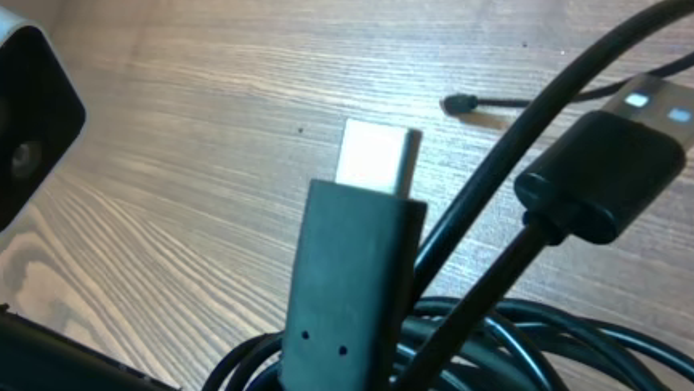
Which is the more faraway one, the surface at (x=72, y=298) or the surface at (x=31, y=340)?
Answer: The surface at (x=72, y=298).
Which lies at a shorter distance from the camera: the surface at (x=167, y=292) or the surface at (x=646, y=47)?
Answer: The surface at (x=646, y=47).
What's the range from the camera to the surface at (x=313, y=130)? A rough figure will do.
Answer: Approx. 33 centimetres.
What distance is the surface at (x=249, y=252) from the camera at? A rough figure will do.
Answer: Approx. 33 centimetres.
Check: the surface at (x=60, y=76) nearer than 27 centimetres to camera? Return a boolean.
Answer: True
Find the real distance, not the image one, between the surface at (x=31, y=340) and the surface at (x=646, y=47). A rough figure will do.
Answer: Approx. 25 centimetres.
